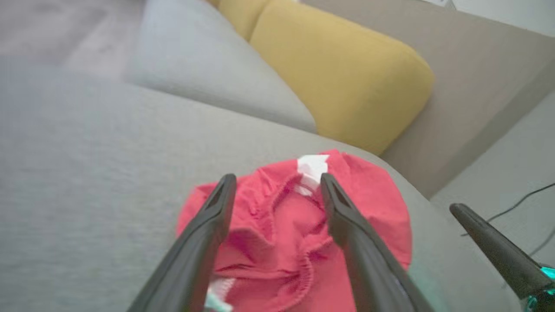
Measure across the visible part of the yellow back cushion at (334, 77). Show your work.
Physical size: about 40.7 cm
Edge pixels: (316, 126), (356, 24)
Apparent size = sqrt((356 - 316)^2 + (126 - 24)^2) = 110 px
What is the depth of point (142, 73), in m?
0.45
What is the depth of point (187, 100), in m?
0.34
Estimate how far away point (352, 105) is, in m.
0.70
